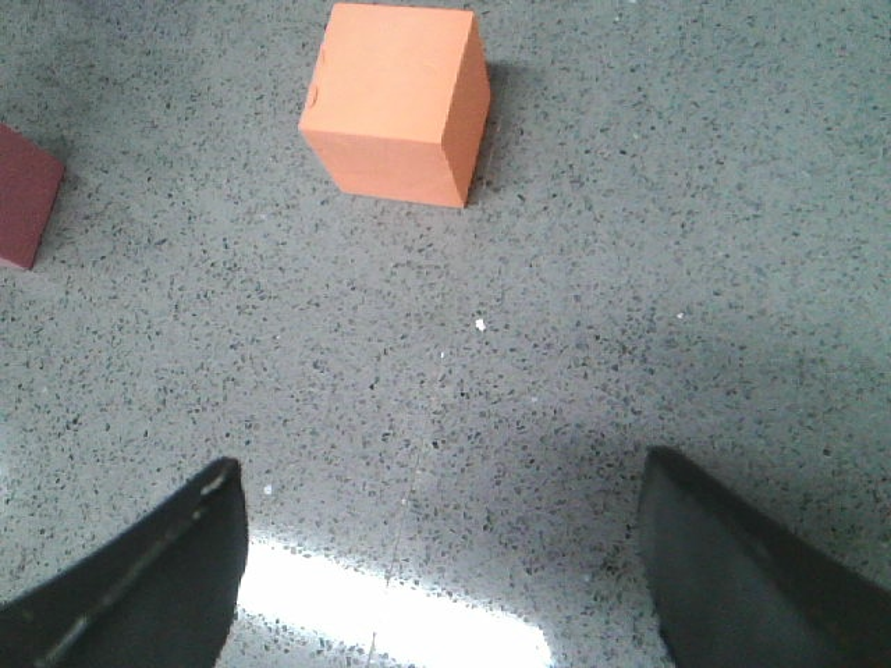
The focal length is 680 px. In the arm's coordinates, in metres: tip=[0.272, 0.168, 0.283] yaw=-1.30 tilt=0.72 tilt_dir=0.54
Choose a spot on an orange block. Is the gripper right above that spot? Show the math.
Orange block: at (397, 100)
Going straight down, the gripper lands at: (554, 531)
Gap right in the image ≈ -0.044 m
Gap up in the image ≈ 0.162 m
Image right, in the arm's axes = (cos(yaw), sin(yaw)) = (cos(-1.30), sin(-1.30)) = (0.267, -0.964)
Image up, in the arm's axes = (-sin(yaw), cos(yaw)) = (0.964, 0.267)
Move = gap right × image right + gap up × image up = -0.044 × (0.267, -0.964) + 0.162 × (0.964, 0.267) = (0.144, 0.086) m
Target = tip + move = (0.272, 0.168) + (0.144, 0.086) = (0.416, 0.254) m
Length of the move = √(0.144² + 0.086²) = 0.168 m
Lined up (within 0.02 m)? 0.168 ≥ 0.02, so no
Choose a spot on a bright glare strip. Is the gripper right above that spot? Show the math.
Bright glare strip: at (425, 629)
Going straight down, the gripper lands at: (554, 531)
Gap right in the image ≈ -0.052 m
Gap up in the image ≈ -0.035 m
Image right, in the arm's axes = (cos(yaw), sin(yaw)) = (cos(-1.30), sin(-1.30)) = (0.267, -0.964)
Image up, in the arm's axes = (-sin(yaw), cos(yaw)) = (0.964, 0.267)
Move = gap right × image right + gap up × image up = -0.052 × (0.267, -0.964) + (-0.035) × (0.964, 0.267) = (-0.048, 0.041) m
Target = tip + move = (0.272, 0.168) + (-0.048, 0.041) = (0.224, 0.209) m
Length of the move = √((-0.048)² + 0.041²) = 0.063 m
Lined up (within 0.02 m)? 0.063 ≥ 0.02, so no
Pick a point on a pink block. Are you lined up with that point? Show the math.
Pink block: at (32, 173)
Going straight down, the gripper lands at: (554, 531)
Gap right in the image ≈ -0.241 m
Gap up in the image ≈ 0.174 m
Image right, in the arm's axes = (cos(yaw), sin(yaw)) = (cos(-1.30), sin(-1.30)) = (0.267, -0.964)
Image up, in the arm's axes = (-sin(yaw), cos(yaw)) = (0.964, 0.267)
Move = gap right × image right + gap up × image up = -0.241 × (0.267, -0.964) + 0.174 × (0.964, 0.267) = (0.103, 0.279) m
Target = tip + move = (0.272, 0.168) + (0.103, 0.279) = (0.375, 0.447) m
Length of the move = √(0.103² + 0.279²) = 0.297 m
Lined up (within 0.02 m)? 0.297 ≥ 0.02, so no
